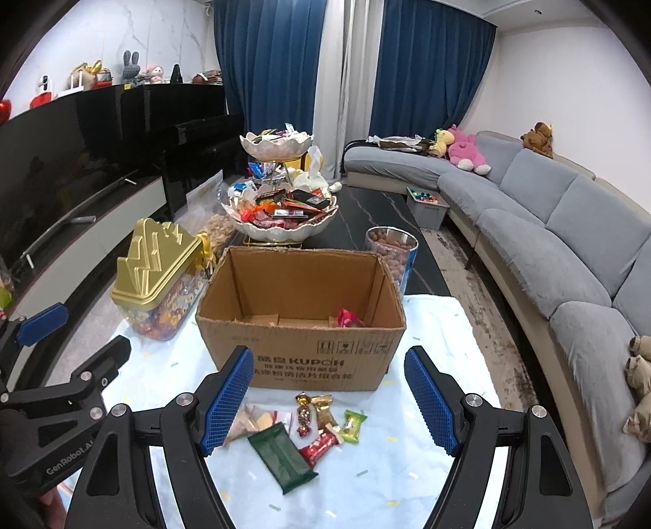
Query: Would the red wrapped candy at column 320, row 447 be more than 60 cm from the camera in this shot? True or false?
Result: False.
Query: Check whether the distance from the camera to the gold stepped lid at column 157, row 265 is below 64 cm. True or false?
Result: True.
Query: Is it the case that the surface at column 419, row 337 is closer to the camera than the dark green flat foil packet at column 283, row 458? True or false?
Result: False.
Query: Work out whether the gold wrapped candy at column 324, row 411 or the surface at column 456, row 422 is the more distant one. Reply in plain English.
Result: Farther: the gold wrapped candy at column 324, row 411
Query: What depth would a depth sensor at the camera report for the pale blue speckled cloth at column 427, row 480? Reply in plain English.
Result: I'd say 23.2 cm.
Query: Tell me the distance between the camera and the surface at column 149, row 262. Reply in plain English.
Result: The depth is 34.2 cm.
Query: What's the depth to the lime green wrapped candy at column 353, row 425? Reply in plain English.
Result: It's roughly 29.2 cm from the lens.
